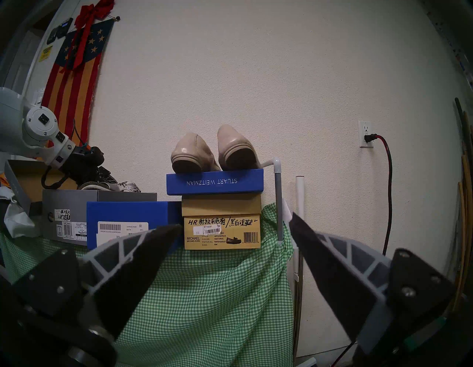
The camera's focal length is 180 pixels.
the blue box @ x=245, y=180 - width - 0.036 metres.
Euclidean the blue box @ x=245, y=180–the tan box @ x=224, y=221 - 0.090 metres.
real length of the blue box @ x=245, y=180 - 0.166 metres.
